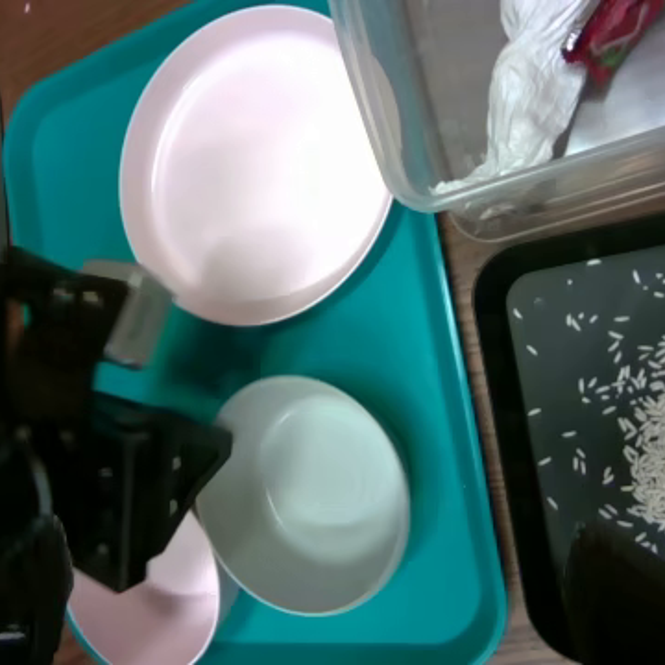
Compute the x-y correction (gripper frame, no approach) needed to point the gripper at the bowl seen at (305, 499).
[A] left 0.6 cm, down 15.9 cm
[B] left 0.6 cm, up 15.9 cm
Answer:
[A] left 0.6 cm, down 15.9 cm
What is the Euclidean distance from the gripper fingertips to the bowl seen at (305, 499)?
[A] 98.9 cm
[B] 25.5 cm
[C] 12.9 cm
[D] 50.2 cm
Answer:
[B] 25.5 cm
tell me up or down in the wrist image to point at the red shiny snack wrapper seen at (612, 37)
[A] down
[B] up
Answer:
[B] up
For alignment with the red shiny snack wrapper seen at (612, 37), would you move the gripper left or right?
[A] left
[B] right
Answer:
[B] right
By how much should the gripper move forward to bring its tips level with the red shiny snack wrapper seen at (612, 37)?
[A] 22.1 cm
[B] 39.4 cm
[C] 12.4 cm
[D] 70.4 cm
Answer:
[A] 22.1 cm
